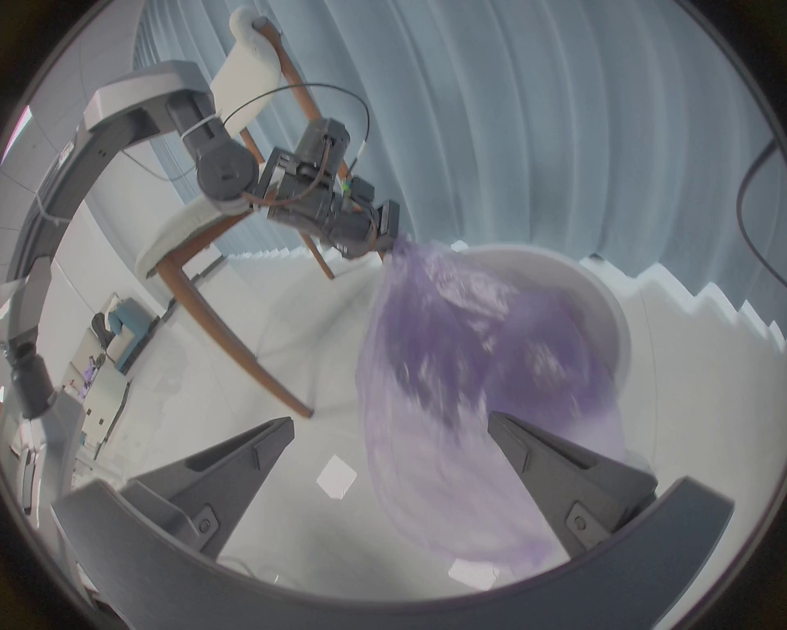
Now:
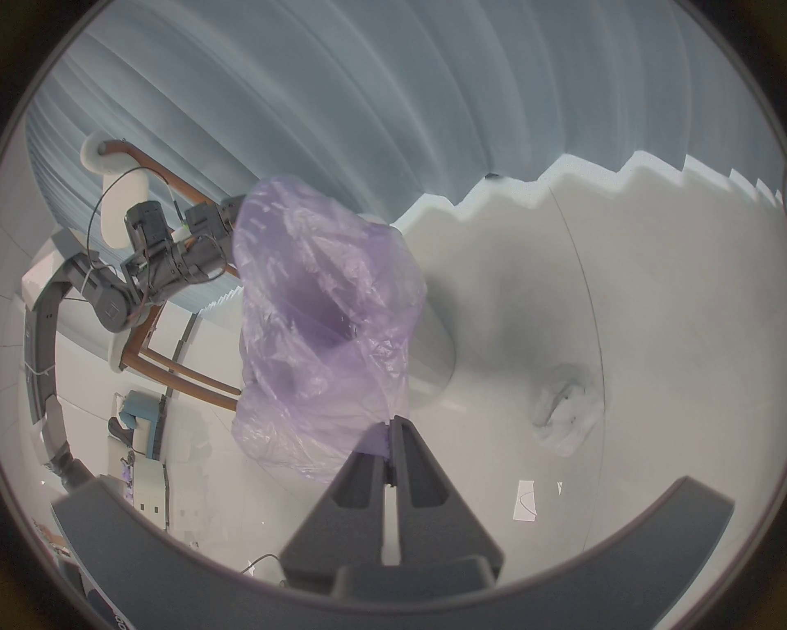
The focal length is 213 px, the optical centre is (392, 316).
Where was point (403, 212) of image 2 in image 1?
hidden
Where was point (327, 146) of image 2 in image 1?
[477, 159]
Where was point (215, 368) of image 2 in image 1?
[229, 318]
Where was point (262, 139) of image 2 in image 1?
[410, 118]
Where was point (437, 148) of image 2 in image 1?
[575, 214]
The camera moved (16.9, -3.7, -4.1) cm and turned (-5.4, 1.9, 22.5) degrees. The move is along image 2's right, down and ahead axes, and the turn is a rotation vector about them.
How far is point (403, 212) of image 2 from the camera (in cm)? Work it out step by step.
Same point in image 1: hidden, so can't triangulate
Depth by eye ≈ 57.8 cm
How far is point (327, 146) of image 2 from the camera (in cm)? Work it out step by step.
Same point in image 1: (477, 159)
Lens distortion: too large to triangulate
Depth by eye ≈ 38.9 cm
